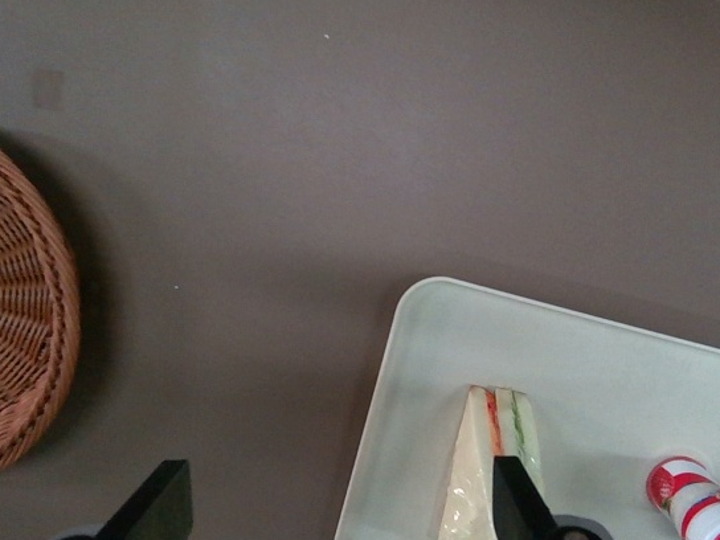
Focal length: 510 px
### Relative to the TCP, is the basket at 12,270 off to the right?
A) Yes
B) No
B

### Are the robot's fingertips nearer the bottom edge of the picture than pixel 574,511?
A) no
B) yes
A

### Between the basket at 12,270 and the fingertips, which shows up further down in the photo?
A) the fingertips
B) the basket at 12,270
A

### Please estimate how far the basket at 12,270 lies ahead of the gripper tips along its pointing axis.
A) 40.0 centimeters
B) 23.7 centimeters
B

